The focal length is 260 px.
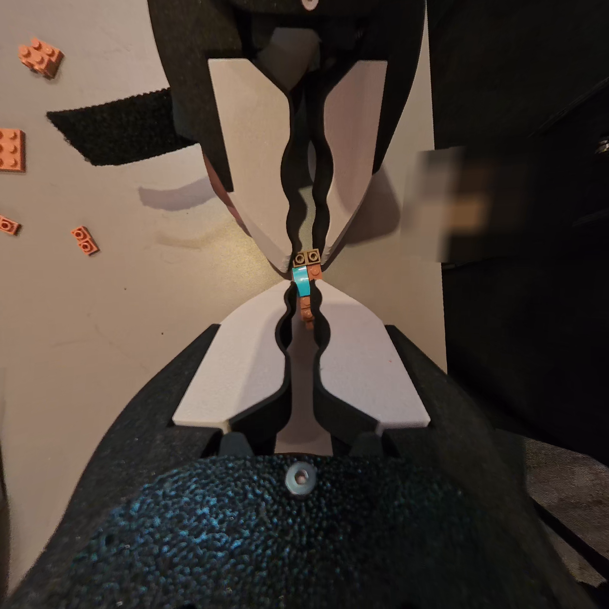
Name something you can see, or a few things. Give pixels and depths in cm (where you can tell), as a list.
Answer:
- small brick assembly [306, 280]
- black fuzzy strip [115, 132]: 11.2 cm
- orange strip [306, 308]
- tabletop [115, 313]: 16.4 cm
- thicker orange brick [40, 57]: 14.9 cm

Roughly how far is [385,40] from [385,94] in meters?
0.01

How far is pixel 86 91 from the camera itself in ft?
0.52

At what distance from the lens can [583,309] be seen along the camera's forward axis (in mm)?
150

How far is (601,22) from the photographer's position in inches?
5.19

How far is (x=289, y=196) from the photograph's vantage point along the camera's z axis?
0.558 feet

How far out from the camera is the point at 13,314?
16.0 centimetres

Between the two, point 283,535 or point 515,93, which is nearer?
point 283,535

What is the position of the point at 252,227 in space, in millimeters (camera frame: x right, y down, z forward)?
(-25, -36, 121)

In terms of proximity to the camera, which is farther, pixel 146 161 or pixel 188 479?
pixel 146 161

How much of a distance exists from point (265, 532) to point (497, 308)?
0.707 ft

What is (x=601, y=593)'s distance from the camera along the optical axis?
0.19 metres

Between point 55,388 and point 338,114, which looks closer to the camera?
point 338,114

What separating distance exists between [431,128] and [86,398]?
0.29 m

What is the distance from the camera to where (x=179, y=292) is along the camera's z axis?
0.548ft

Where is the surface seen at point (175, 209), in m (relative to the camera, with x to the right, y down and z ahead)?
(-0.083, -0.061, 0.165)

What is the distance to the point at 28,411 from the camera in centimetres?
16.2

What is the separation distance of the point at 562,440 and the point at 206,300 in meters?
0.27
